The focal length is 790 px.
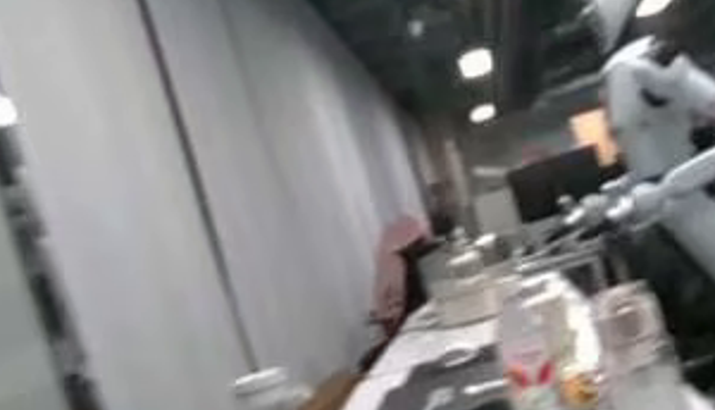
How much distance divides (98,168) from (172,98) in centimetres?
76.1

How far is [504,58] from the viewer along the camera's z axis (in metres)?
6.324

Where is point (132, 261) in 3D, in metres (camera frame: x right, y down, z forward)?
(-0.701, 0.182, 2.562)

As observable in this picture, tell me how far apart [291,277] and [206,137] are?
0.847m

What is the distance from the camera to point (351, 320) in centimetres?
461.5

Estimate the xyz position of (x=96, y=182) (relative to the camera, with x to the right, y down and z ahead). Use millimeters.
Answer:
(-793, -63, 2530)

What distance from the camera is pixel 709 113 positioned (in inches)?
79.17

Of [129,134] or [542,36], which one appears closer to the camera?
[129,134]

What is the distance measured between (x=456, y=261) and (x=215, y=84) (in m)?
1.918

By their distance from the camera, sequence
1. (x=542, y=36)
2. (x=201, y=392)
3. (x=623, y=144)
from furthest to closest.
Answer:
(x=542, y=36)
(x=201, y=392)
(x=623, y=144)

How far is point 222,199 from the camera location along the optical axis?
11.092 ft

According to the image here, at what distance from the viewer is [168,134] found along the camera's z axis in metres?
3.115

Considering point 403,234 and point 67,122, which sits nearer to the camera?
point 67,122

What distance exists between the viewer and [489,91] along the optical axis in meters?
6.412

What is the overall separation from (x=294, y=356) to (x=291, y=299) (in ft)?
1.084

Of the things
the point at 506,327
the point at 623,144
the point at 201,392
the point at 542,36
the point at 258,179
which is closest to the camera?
the point at 506,327

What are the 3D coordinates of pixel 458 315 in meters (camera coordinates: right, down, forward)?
(0.296, 0.322, 2.239)

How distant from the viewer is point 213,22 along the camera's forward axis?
4041 millimetres

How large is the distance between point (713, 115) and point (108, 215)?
5.947 ft

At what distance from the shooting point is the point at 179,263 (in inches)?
112.68

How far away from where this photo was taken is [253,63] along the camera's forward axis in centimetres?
440.7

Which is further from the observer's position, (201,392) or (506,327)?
(201,392)

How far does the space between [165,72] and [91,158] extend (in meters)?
0.817
